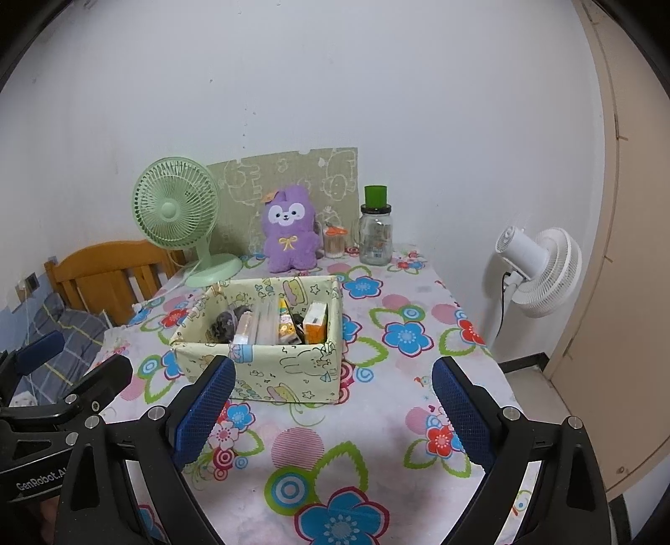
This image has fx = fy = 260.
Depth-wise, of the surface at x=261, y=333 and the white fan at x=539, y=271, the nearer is the surface at x=261, y=333.
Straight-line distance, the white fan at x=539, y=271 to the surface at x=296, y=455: 733 mm.
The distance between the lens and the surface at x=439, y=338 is 379 mm.
